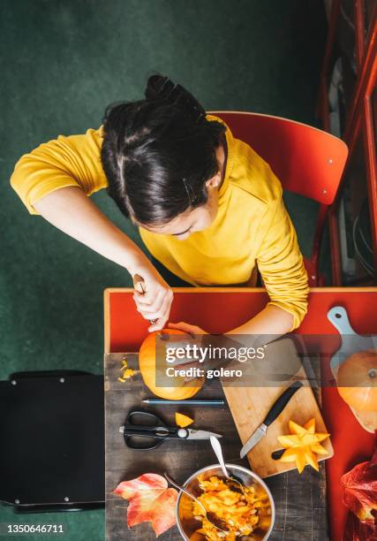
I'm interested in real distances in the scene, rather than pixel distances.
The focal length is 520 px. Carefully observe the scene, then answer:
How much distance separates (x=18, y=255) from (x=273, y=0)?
1.40m

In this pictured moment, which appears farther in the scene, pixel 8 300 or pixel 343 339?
pixel 8 300

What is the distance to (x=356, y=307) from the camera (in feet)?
3.61

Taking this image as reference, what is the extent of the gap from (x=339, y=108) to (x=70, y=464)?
1.39 meters

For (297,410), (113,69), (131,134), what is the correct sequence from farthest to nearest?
(113,69), (297,410), (131,134)

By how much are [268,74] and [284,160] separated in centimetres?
92

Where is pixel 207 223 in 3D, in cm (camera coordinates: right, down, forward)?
(4, -9, 93)

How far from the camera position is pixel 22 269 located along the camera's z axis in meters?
1.87

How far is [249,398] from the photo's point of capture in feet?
3.32

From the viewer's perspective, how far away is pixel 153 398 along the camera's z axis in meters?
1.02

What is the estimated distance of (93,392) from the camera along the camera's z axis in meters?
1.18

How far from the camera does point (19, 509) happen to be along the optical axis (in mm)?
1178

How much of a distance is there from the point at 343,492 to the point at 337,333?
12.2 inches

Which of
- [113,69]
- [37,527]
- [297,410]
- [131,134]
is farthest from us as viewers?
[113,69]

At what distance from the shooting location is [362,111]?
1425 mm

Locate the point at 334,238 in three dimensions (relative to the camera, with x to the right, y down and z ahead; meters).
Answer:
(0.50, -0.11, 1.77)

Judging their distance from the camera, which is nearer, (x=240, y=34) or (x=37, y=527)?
(x=37, y=527)

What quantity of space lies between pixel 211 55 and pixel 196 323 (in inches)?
52.1

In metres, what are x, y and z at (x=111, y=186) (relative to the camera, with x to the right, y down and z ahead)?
(-0.13, -0.14, 0.86)

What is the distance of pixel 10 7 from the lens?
80.6 inches

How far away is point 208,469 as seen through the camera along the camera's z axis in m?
0.93

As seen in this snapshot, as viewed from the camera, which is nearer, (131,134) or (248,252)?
(131,134)

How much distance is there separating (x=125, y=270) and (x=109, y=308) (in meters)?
0.76
